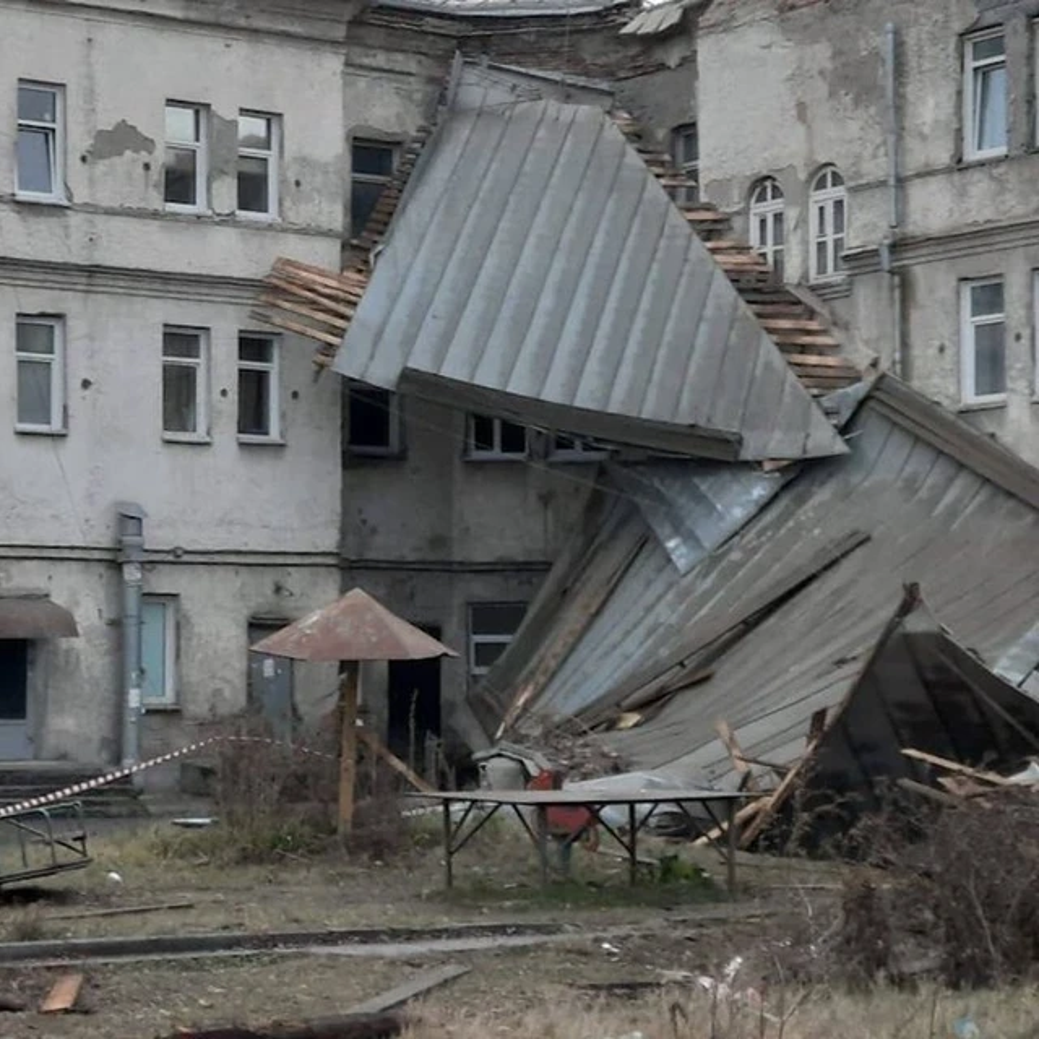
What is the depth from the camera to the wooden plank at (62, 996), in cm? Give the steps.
Opposite edges: (40, 1012), (84, 976)
Actual span parallel to the image plane: about 30.0 cm
Apparent span = sqrt((84 - 40)^2 + (1012 - 976)^2) = 57 px
Focal length: about 2560 px
Depth = focal length * actual span / apparent span = 2560 * 30.0 / 57 = 1347.4 cm
